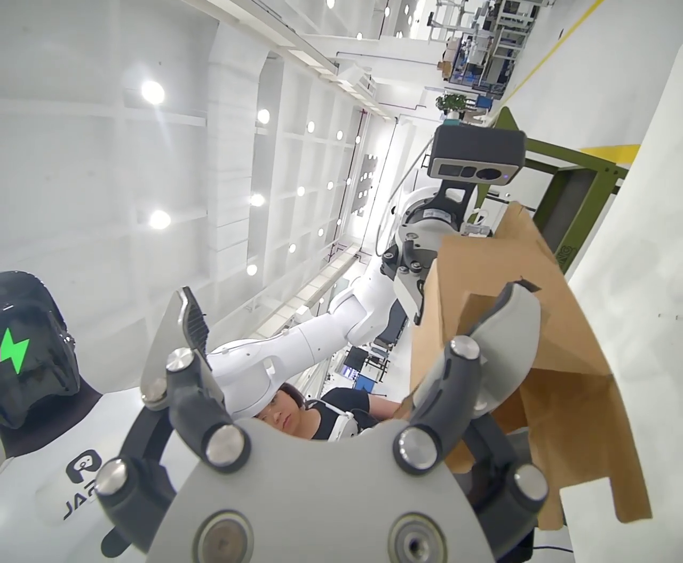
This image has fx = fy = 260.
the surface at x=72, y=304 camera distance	10 ft
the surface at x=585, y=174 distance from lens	2 ft
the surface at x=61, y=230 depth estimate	9 ft
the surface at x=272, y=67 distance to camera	14 ft
